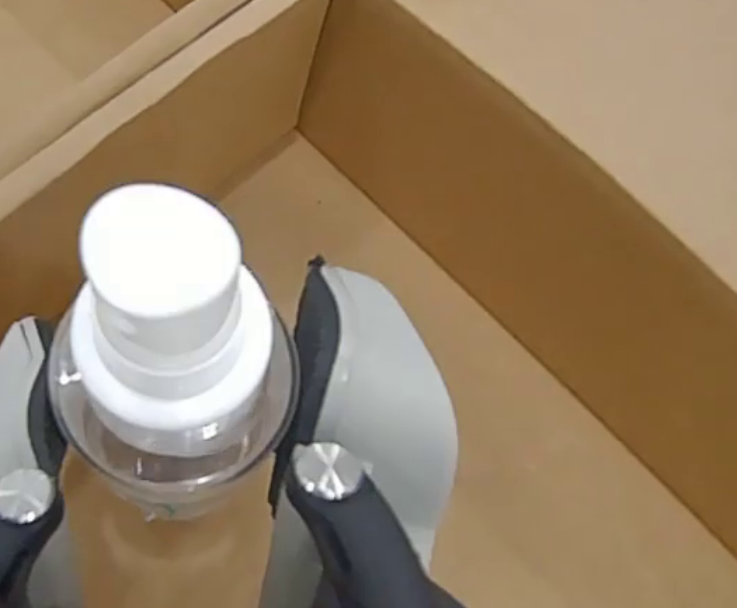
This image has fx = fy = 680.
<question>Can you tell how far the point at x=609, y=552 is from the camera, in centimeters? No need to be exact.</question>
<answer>Approximately 21 cm.</answer>
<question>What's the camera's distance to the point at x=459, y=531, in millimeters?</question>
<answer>Close to 200 mm.</answer>
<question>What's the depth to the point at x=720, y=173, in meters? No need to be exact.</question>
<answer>0.19 m or so.</answer>
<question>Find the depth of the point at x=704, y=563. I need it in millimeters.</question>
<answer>Approximately 216 mm.</answer>
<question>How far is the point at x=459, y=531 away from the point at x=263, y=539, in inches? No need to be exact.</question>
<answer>My estimate is 2 in.</answer>
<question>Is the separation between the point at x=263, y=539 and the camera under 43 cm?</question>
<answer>yes</answer>
